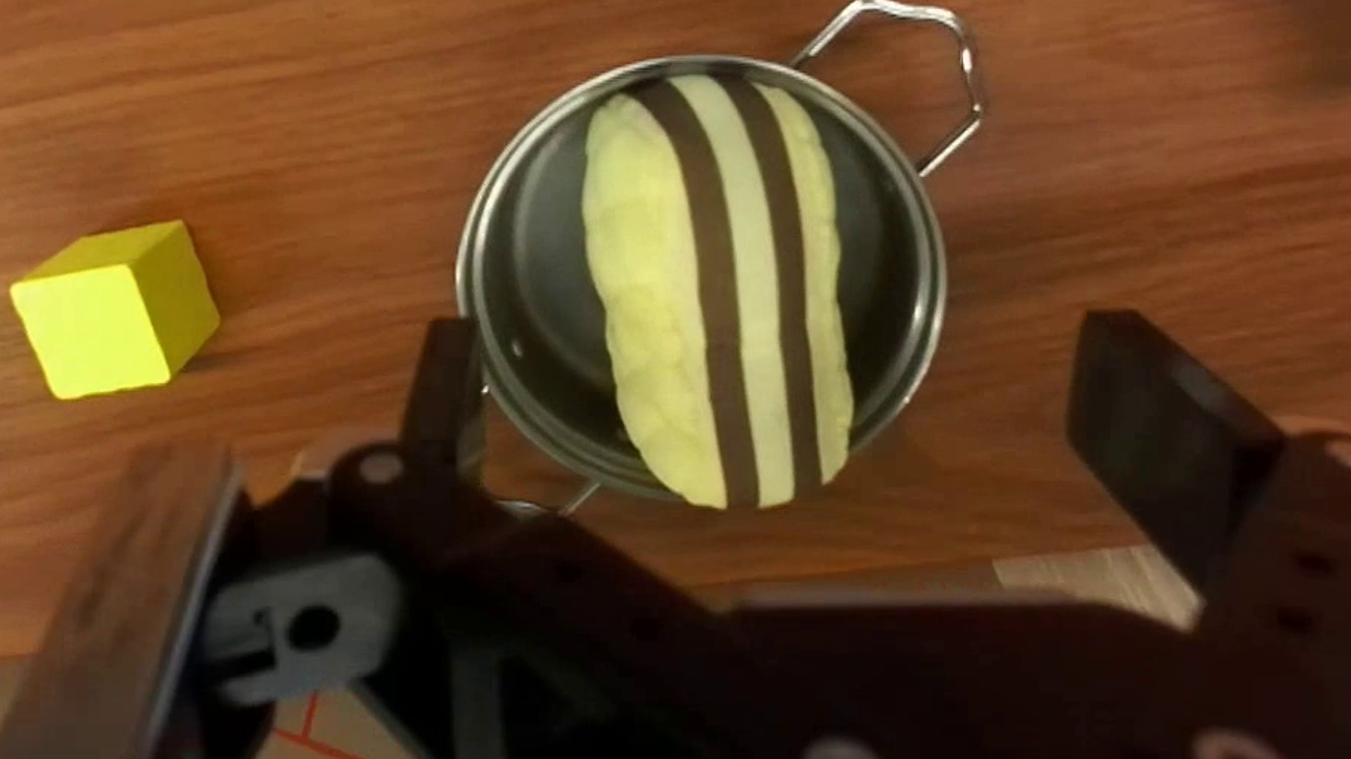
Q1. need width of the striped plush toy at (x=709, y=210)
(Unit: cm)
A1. 4.4 centimeters

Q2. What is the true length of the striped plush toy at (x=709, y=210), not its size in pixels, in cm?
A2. 8.4 centimeters

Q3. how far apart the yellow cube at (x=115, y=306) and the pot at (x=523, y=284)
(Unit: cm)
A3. 9.2 centimeters

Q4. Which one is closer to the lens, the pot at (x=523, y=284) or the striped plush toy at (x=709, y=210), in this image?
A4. the striped plush toy

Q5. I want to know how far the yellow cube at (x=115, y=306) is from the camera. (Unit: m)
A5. 0.245 meters

